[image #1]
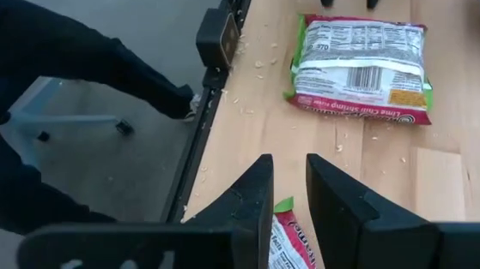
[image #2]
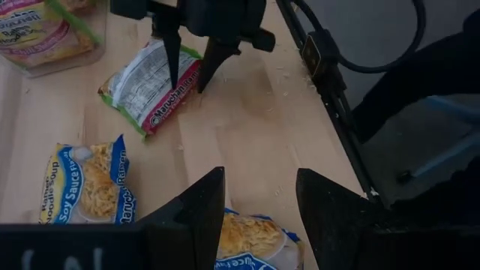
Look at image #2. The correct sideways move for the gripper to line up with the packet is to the left.
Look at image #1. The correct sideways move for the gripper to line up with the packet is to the right.
